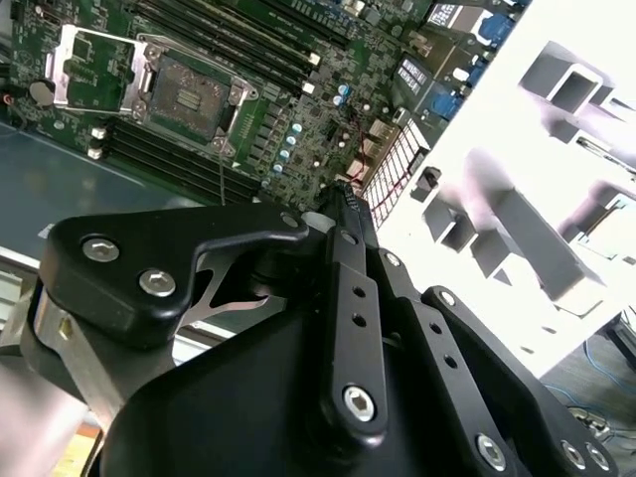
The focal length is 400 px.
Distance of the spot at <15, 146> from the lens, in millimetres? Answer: About 328 millimetres.
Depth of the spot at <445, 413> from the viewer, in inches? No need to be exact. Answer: About 3 inches.
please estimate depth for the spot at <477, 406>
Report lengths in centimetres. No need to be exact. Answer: About 8 centimetres.
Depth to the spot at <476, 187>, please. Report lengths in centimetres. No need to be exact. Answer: About 38 centimetres.
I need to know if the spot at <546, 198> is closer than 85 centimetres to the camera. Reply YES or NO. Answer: YES.
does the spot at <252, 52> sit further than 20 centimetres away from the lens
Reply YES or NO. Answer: YES.
